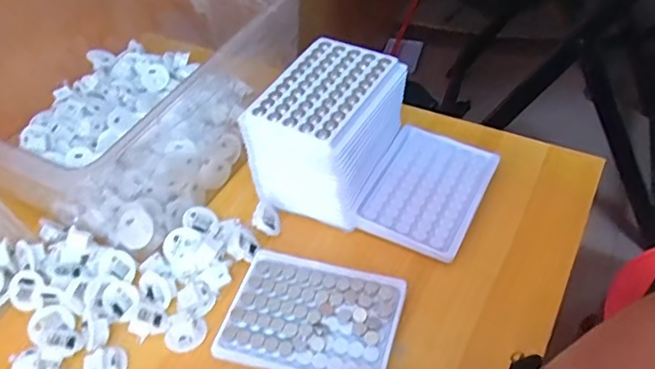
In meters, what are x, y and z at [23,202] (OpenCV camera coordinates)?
(-0.291, 0.017, 0.517)

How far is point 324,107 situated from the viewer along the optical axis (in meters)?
0.440

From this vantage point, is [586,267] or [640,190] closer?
[640,190]

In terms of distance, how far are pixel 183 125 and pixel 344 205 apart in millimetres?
213

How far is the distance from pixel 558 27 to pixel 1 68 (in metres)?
1.185

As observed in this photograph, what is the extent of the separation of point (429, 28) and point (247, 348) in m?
1.175

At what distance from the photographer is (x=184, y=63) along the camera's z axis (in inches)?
24.85

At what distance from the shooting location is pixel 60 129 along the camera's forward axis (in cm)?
56.7

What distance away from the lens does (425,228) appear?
46.1 centimetres

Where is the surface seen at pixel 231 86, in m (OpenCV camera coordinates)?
(-0.107, -0.108, 0.601)

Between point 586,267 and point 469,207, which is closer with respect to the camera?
point 469,207

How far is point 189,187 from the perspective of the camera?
501 mm

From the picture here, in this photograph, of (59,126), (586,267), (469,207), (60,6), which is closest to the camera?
(469,207)

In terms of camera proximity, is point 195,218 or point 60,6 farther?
point 60,6

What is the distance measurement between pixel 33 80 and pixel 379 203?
47.2cm

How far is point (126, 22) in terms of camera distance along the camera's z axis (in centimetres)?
66.9

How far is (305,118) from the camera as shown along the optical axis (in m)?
0.431

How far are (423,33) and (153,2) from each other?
0.922 meters

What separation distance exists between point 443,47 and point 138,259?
110.9cm

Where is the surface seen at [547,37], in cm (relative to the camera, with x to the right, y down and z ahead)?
(55.3, -37.0, 135.9)

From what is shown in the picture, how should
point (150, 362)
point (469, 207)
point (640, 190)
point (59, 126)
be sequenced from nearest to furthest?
point (150, 362) < point (469, 207) < point (59, 126) < point (640, 190)

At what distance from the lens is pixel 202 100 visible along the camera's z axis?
0.586 metres

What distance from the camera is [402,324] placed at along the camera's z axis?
0.419 metres
